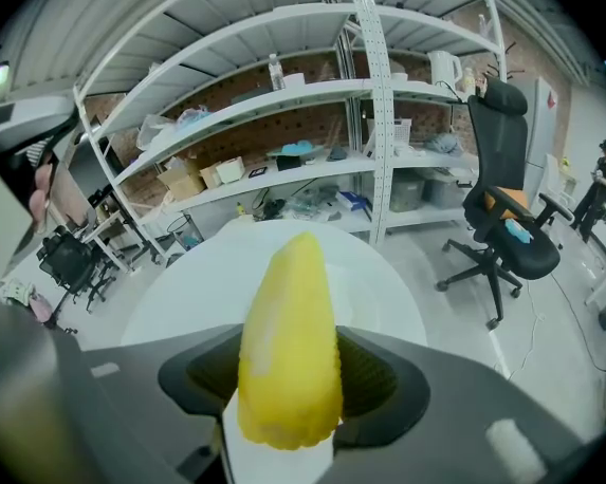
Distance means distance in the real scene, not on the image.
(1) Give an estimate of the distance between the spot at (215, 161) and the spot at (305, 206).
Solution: 100.8 centimeters
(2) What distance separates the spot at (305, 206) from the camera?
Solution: 121.5 centimeters
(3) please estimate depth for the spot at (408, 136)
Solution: 88.3 centimeters
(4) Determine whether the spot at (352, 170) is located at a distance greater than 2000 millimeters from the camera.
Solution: no
